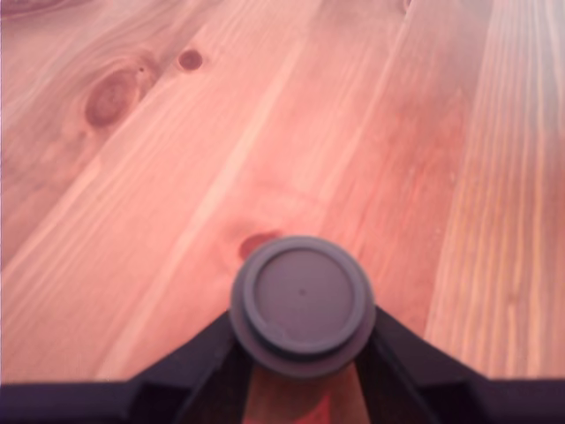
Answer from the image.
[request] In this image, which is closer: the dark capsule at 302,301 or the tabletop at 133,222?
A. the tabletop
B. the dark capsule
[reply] B
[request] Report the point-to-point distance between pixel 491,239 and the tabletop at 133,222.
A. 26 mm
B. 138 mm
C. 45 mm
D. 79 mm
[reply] B
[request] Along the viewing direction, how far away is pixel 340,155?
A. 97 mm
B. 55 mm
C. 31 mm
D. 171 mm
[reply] D
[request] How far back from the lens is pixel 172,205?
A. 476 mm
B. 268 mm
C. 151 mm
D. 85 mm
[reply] C
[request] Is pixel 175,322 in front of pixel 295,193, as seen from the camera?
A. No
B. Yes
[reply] B
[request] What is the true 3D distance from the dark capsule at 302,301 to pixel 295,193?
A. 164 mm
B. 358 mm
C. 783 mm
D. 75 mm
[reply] D
